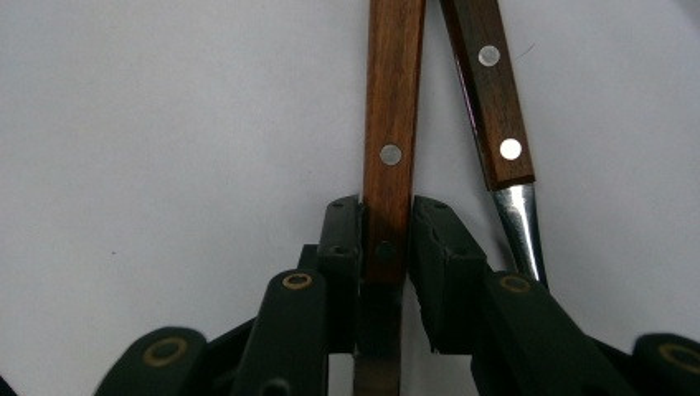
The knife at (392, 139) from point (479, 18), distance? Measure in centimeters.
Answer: About 4.6 cm.
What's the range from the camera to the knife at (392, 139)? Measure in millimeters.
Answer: About 85 mm.
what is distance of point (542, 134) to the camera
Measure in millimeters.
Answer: About 109 mm.
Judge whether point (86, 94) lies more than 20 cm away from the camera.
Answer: No.
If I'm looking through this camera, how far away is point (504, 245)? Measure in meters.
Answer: About 0.110 m.
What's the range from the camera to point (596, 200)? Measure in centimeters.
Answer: About 10.8 cm.
